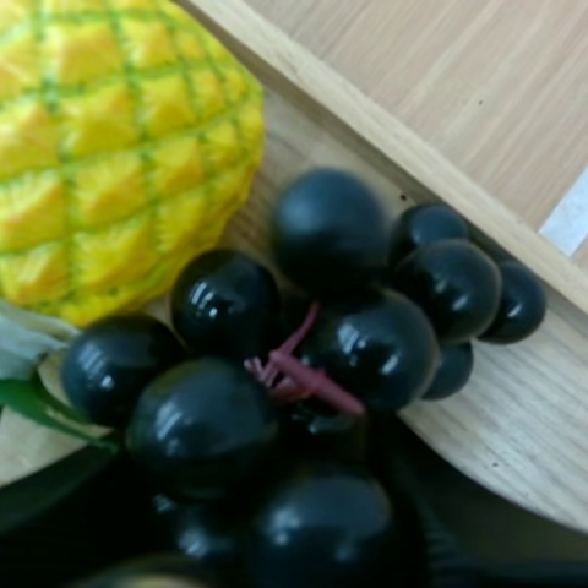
Planning a pinch grasp on the grape: how wide is it, in centimetres? Number only.
2.3

What's the camera depth reading for the grape, in centimetres? Number only.
7.8

How distant is the grape at x=371, y=344 from the pineapple at x=90, y=147, in centimetres? Number only.
5.7

